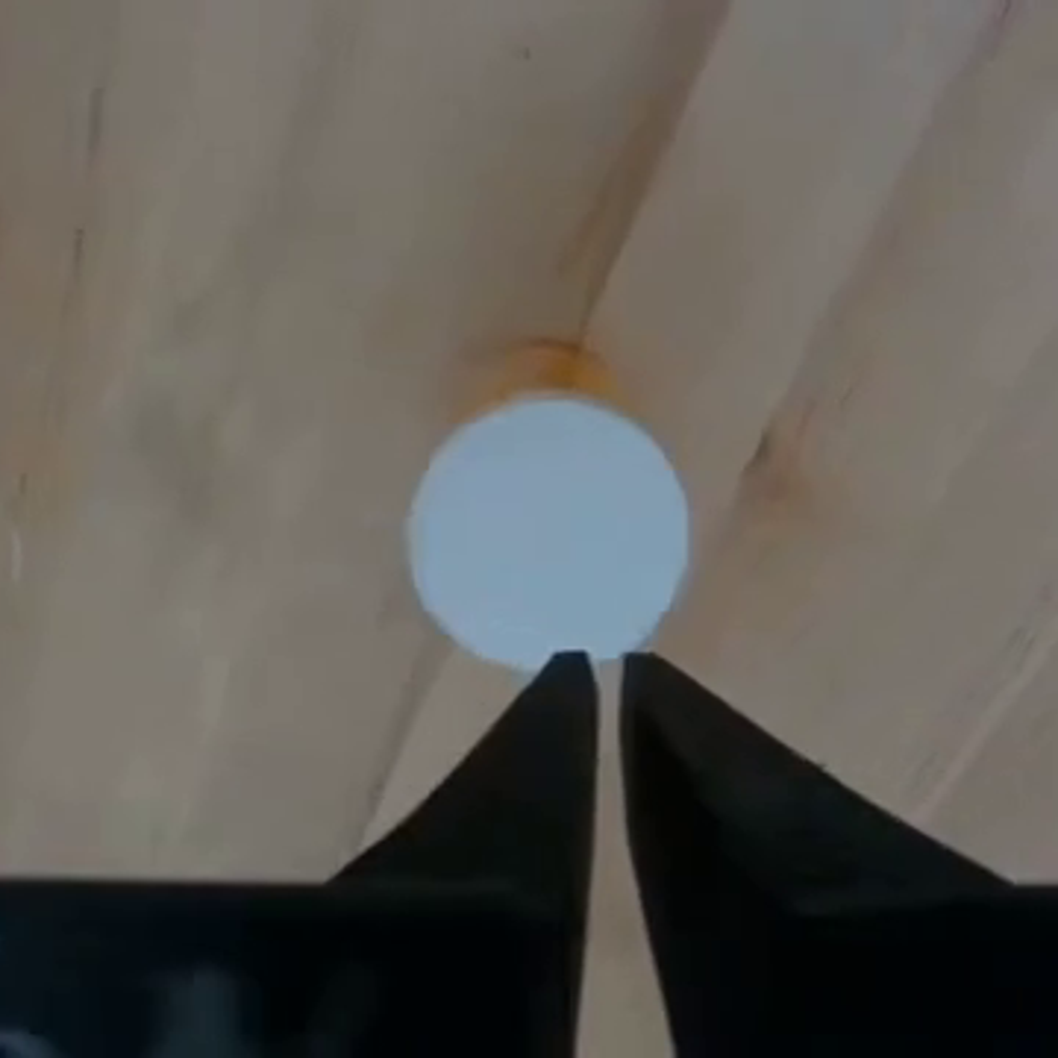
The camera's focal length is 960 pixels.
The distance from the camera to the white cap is 5.8 inches.
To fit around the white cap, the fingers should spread 1.7 inches.
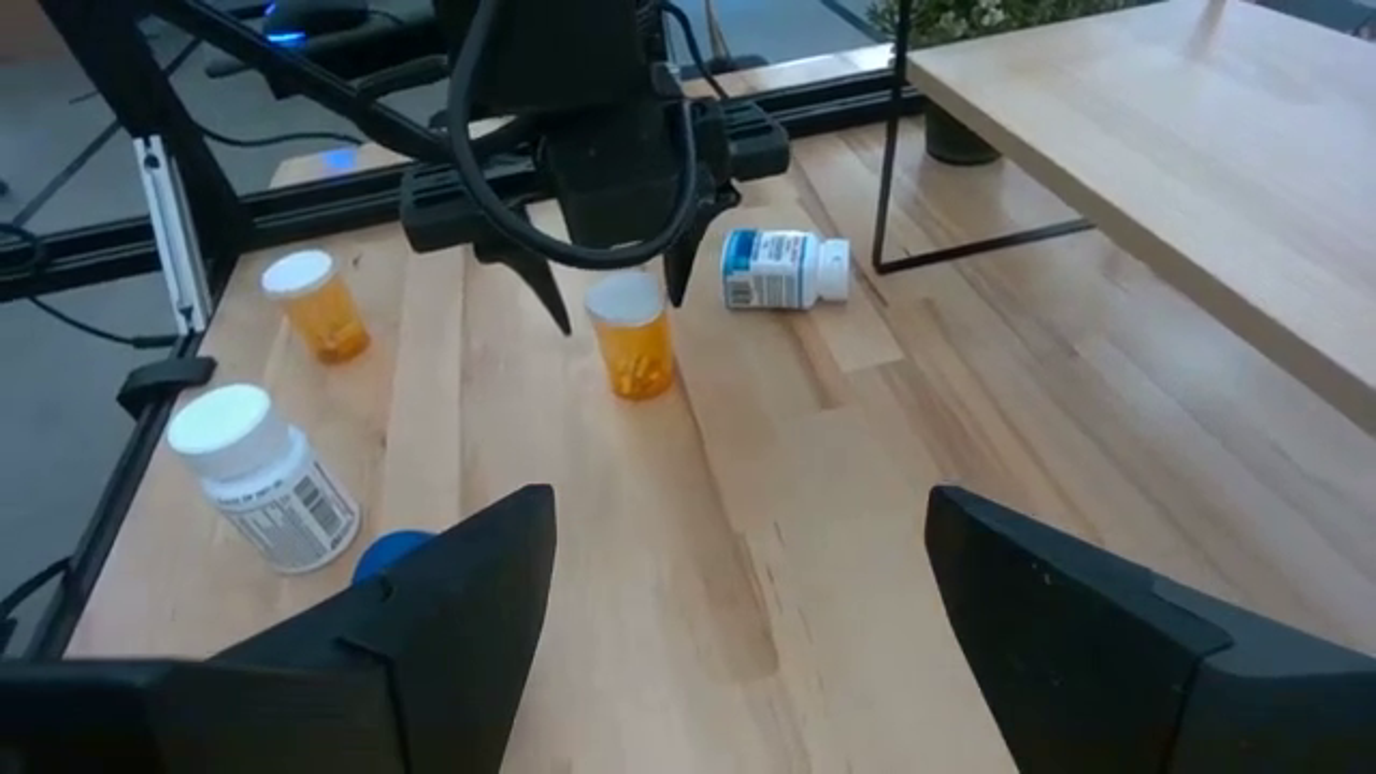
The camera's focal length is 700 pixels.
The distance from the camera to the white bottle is 17.5 inches.
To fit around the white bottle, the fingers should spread 2.0 inches.
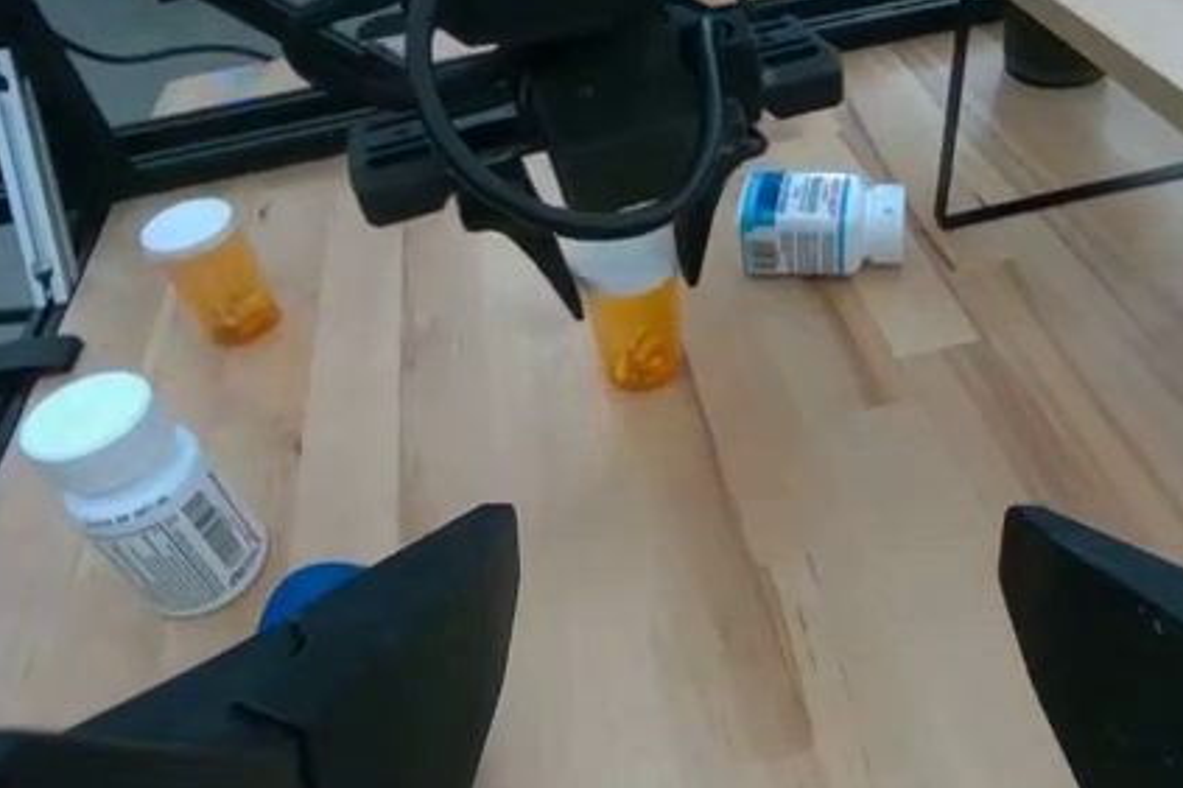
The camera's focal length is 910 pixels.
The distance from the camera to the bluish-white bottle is 17.5 inches.
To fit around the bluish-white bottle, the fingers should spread 2.1 inches.
